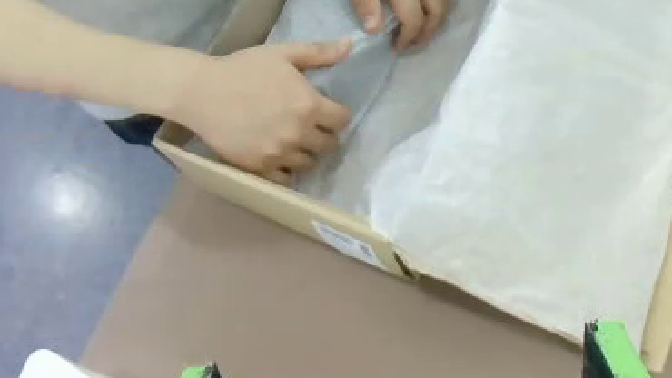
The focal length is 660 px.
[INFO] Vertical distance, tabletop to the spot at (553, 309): 2.4 in
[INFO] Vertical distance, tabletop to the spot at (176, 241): 0.0 in
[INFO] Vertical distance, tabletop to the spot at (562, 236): 2.4 in
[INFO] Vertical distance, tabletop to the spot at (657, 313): 1.0 in
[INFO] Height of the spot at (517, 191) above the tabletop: 3.6 in
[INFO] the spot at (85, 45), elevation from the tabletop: 7.2 in
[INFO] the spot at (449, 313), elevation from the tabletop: 0.0 in
